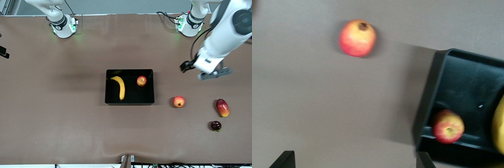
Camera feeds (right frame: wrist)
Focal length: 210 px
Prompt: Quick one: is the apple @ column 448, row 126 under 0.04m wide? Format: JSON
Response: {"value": false}

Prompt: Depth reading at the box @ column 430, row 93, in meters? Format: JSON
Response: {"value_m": 0.430}

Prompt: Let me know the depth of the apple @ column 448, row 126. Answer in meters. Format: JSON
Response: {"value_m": 0.458}

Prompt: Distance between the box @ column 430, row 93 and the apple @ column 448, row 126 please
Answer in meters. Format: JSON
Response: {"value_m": 0.093}

